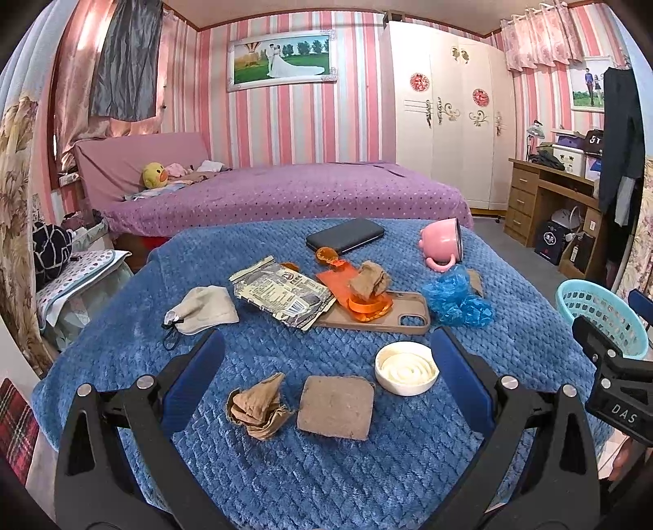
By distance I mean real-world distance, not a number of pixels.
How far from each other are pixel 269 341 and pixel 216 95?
334.0 centimetres

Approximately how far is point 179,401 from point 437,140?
2756 millimetres

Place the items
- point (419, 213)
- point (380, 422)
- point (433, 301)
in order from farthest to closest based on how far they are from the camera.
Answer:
point (419, 213) > point (433, 301) > point (380, 422)

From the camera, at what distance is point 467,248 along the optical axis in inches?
17.52

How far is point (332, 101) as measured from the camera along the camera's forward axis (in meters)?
2.575

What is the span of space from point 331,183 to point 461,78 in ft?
7.200

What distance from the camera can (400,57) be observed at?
6.032 feet

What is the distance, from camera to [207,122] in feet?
8.553

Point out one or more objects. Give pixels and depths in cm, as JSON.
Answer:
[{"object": "tipped pink mug", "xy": [442, 244], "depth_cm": 39.2}, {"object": "beige face mask", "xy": [203, 312], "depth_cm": 28.1}, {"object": "purple bed", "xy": [285, 191], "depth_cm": 115.5}, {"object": "flattened brown cardboard tube", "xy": [335, 407], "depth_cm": 16.4}, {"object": "silver wrapper", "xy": [282, 294], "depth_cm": 30.3}, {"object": "black phone", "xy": [345, 235], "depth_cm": 48.9}]

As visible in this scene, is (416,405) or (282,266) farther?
(282,266)

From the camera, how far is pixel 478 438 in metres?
0.138

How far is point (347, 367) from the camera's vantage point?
9.01 inches

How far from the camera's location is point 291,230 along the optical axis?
0.542m

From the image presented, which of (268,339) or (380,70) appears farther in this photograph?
(380,70)

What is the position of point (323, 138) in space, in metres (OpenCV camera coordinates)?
(-0.038, -1.440, 2.779)

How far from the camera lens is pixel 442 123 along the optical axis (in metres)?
2.124

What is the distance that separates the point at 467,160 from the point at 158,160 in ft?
10.092

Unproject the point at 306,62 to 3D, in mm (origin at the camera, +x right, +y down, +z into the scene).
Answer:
(-236, -2344, 2319)
